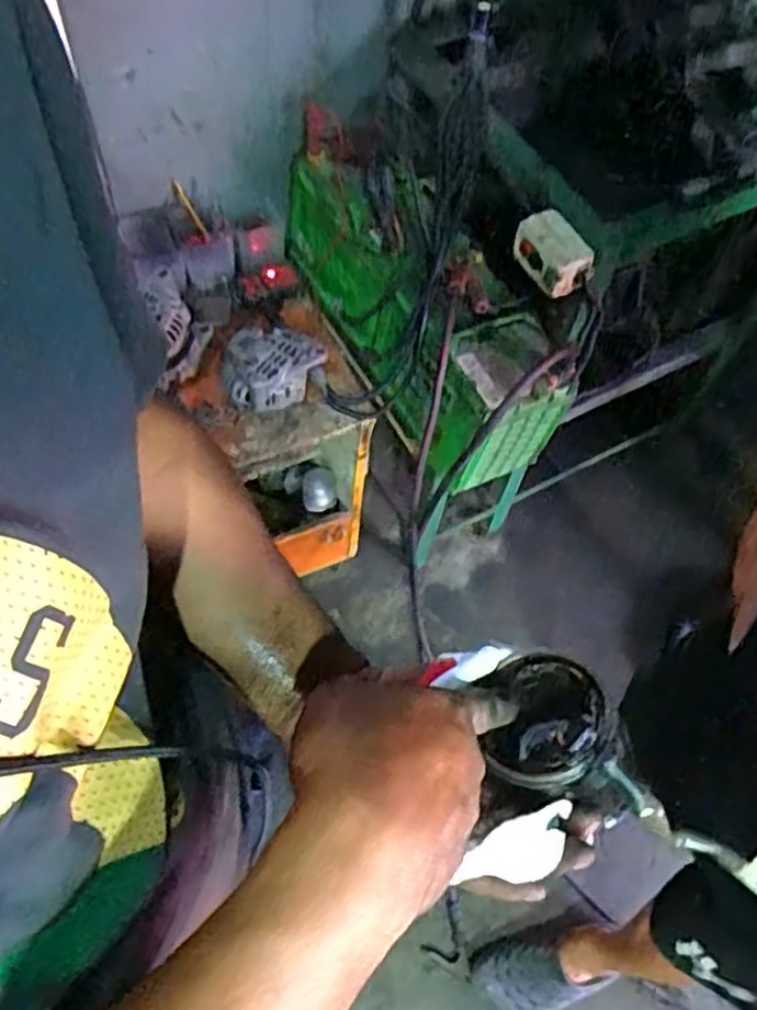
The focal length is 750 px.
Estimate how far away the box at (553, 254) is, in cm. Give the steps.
Edges: (520, 222), (577, 287)
Real size ≈ 11.8 cm
Apparent size = √((577 - 520)² + (287 - 222)²) = 86 px
Depth = focal length · real size / apparent size = 750 · 11.8 / 86 = 102.9 cm
